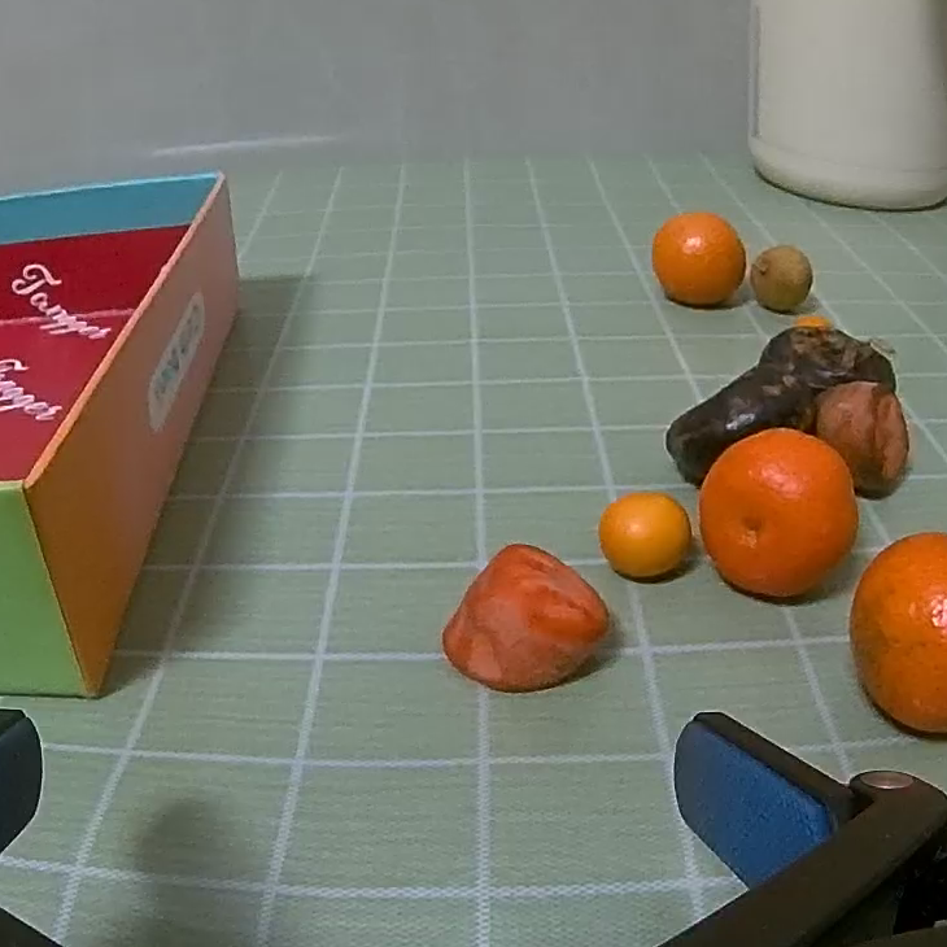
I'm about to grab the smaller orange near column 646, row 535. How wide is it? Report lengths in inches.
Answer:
1 in
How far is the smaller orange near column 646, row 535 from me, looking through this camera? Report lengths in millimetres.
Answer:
230 mm
